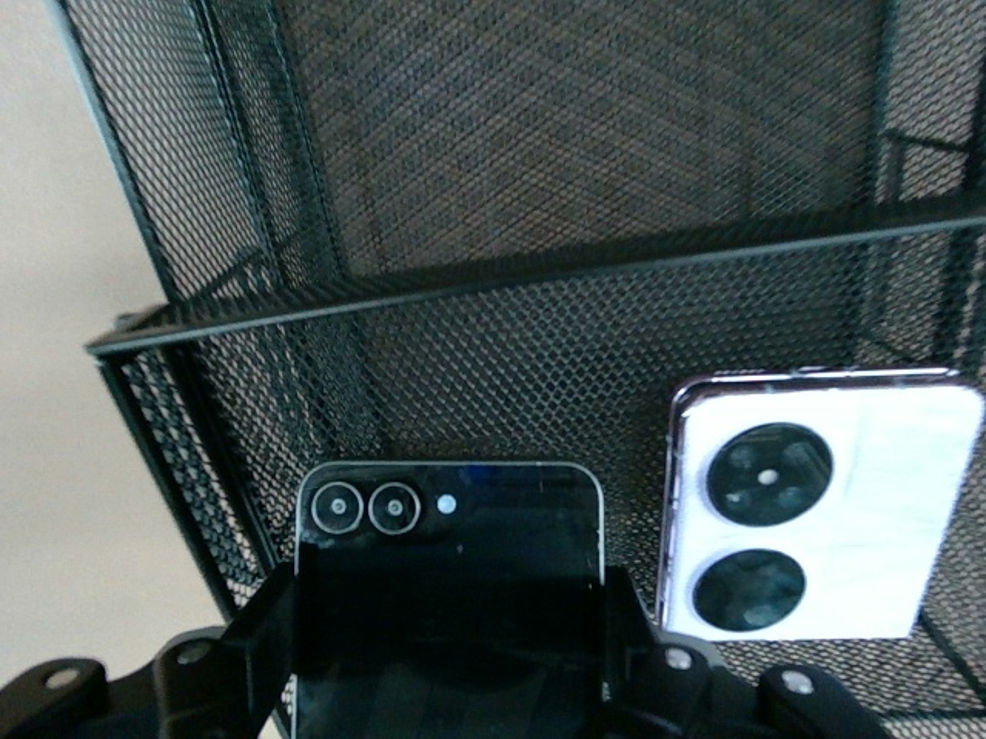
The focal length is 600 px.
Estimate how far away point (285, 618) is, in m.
0.138
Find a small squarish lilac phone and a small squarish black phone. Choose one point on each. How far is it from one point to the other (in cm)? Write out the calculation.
Small squarish lilac phone: pixel (826, 518), depth ≈ 15.9 cm
Small squarish black phone: pixel (447, 531), depth ≈ 14.0 cm
Gap across the image ≈ 10.0 cm
Depth gap = 15.9 - 14.0 = 1.9 cm
Distance = √(gap across the image² + depth gap²) = √(10.0² + 1.9²) = 10.2 cm
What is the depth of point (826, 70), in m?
0.238
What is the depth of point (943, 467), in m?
0.153
